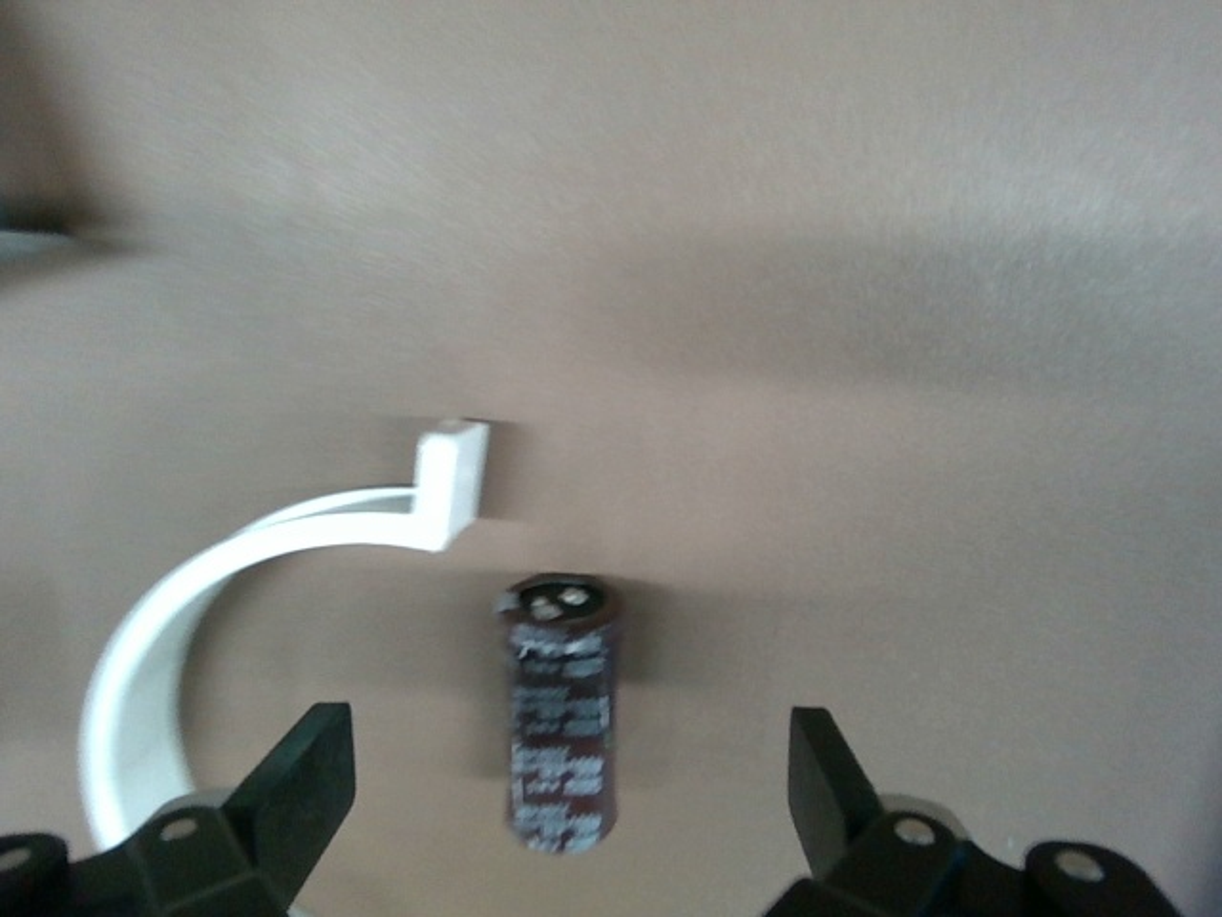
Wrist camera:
breadth of the capacitor (mm): 24
the capacitor length estimate (mm): 67
